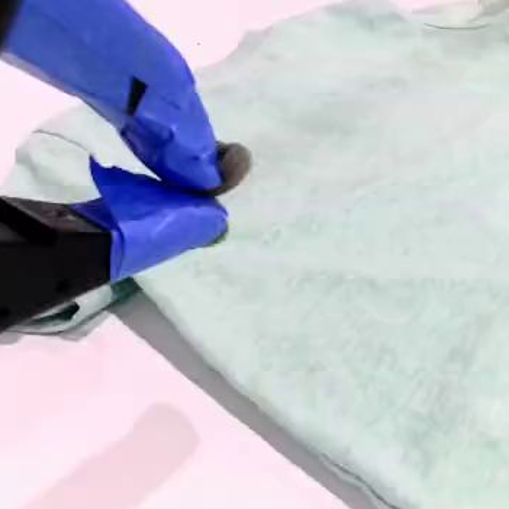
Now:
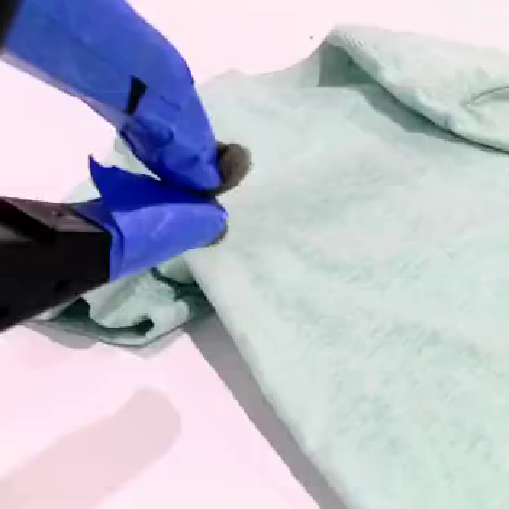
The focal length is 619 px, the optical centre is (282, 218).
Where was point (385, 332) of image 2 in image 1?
[296, 282]
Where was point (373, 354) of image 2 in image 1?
[287, 301]
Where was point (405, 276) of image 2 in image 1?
[308, 234]
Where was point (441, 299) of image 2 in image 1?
[342, 248]
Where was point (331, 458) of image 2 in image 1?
[259, 389]
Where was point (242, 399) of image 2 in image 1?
[174, 360]
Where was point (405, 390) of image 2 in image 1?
[318, 325]
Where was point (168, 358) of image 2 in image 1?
[99, 338]
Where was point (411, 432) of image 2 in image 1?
[327, 357]
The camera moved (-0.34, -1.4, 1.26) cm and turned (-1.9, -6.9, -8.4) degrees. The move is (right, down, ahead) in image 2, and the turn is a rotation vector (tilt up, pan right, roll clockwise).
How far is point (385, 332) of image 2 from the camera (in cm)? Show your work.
Match in image 1: (296, 282)
Lens distortion: too large to triangulate
Depth by eye: about 13.8 cm
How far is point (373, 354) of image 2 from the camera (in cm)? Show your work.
Match in image 1: (287, 301)
Lens distortion: too large to triangulate
Depth by eye: about 13.3 cm
